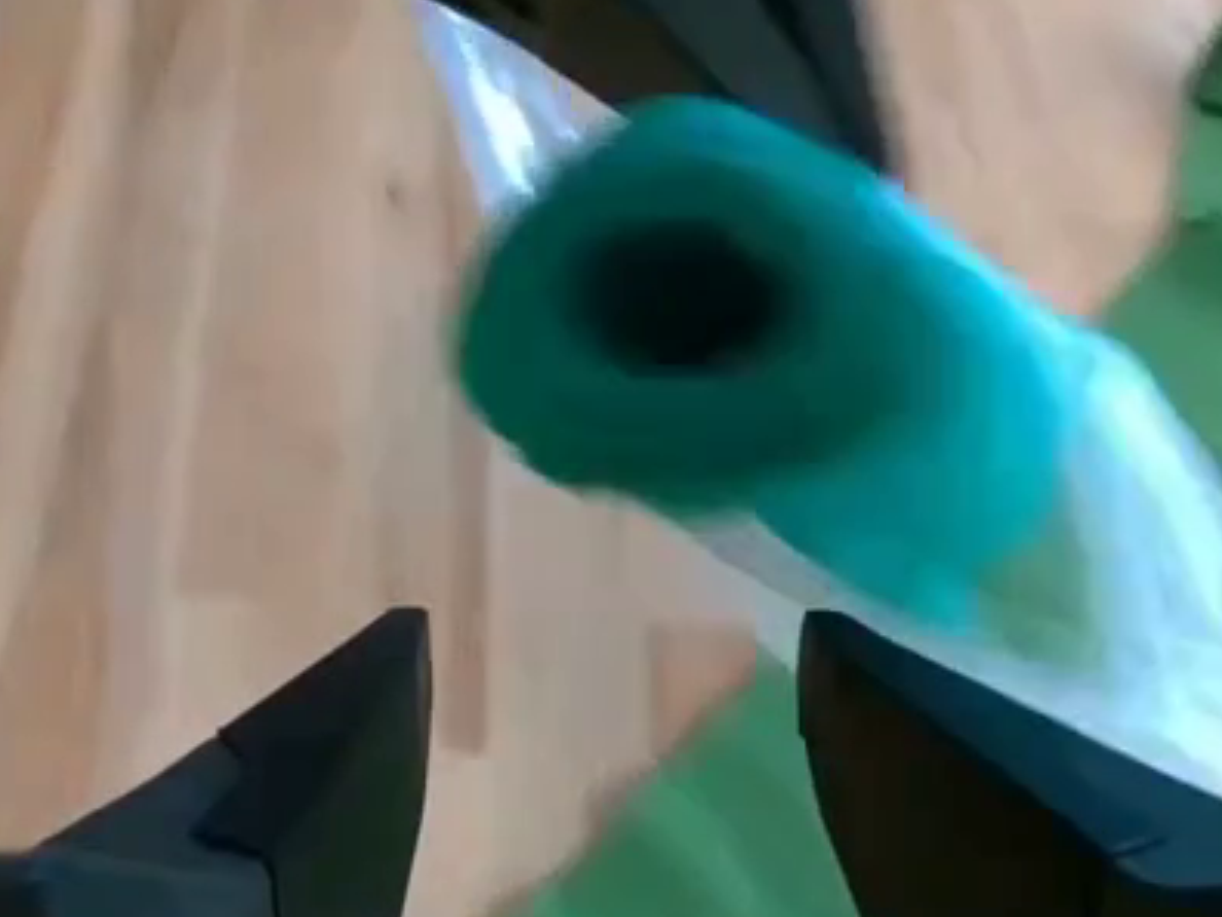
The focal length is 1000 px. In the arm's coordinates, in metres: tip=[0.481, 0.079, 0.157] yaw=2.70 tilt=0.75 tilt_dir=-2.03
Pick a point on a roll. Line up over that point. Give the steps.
Roll: pixel (757, 356)
Where the gripper would land: (555, 790)
Gap right in the image ~ 0.010 m
Gap up in the image ~ 0.023 m
Image right, in the arm's axes = (cos(yaw), sin(yaw)) = (cos(2.70), sin(2.70)) = (-0.904, 0.427)
Image up, in the arm's axes = (-sin(yaw), cos(yaw)) = (-0.427, -0.904)
Move = gap right * image right + gap up * image up = 0.010 * (-0.904, 0.427) + 0.023 * (-0.427, -0.904) = (-0.019, -0.017) m
Target = tip + move = (0.481, 0.079) + (-0.019, -0.017) = (0.462, 0.062) m
Distance to move = sqrt((-0.019)**2 + (-0.017)**2) = 0.025 m
Lined up to begin with (within 0.02 m)? 0.025 >= 0.02, so no
